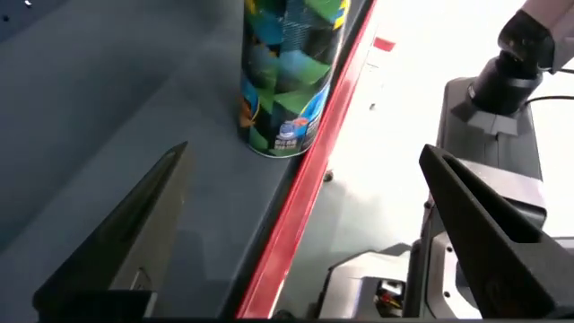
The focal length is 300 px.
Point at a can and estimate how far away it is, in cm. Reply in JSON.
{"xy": [291, 27], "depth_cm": 14.3}
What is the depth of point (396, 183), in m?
1.332
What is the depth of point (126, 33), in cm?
29.0
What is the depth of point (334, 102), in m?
0.277
